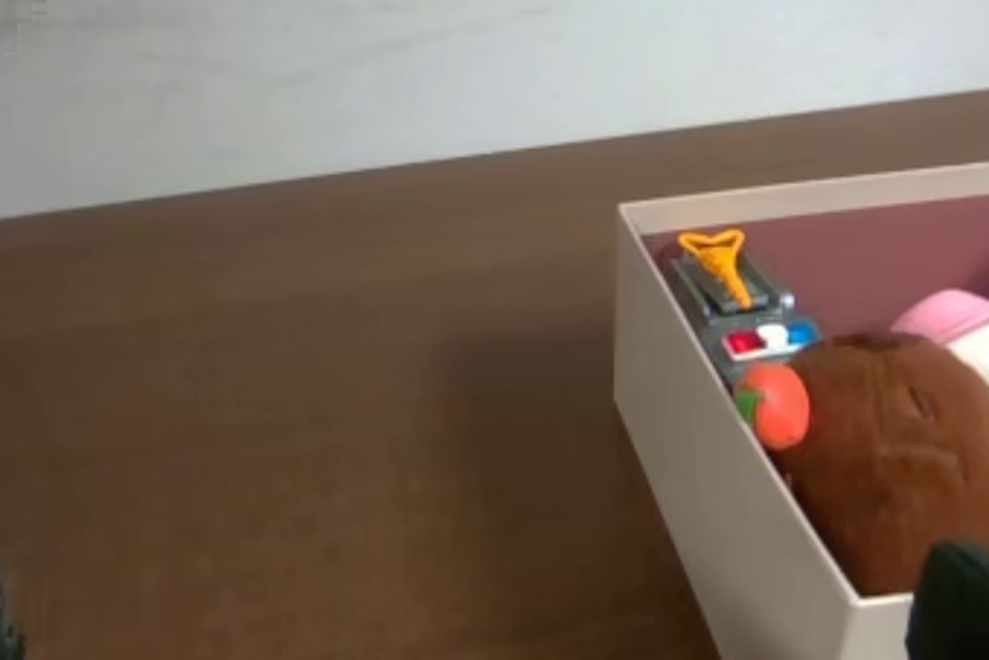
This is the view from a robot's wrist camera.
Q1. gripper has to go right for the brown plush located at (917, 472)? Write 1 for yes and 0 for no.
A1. 1

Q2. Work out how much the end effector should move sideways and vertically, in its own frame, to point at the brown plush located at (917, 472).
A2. right: 11.8 cm, down: 8.7 cm

